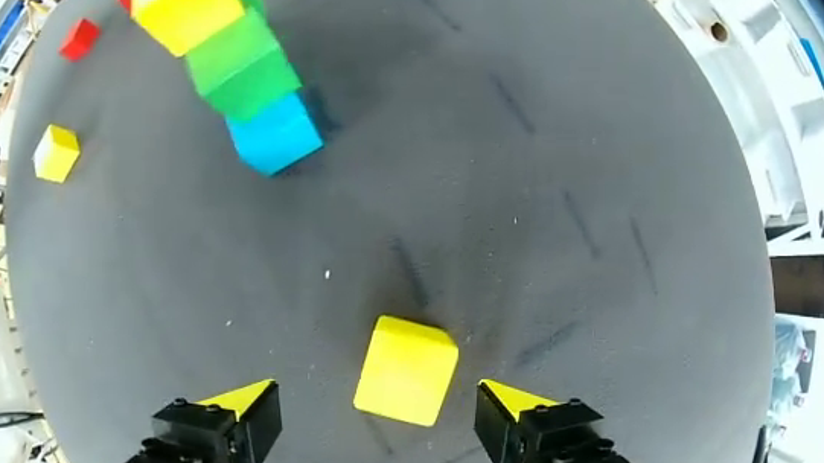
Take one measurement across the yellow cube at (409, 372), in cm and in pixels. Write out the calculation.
True span ≈ 2.9 cm
Opposite edges: (366, 360), (448, 384)
Apparent span = √((448 - 366)² + (384 - 360)²) = 85 px
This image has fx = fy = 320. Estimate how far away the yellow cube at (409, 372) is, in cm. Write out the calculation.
Distance = focal length · true span / apparent span = 320 · 2.9 / 85 = 10.9 cm
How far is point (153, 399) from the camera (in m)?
0.14
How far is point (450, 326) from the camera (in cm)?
13.5
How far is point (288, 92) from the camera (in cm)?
10.3
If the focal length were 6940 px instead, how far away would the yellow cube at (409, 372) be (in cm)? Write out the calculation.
Distance = focal length · true span / apparent span = 6940 · 2.9 / 85 = 236.8 cm
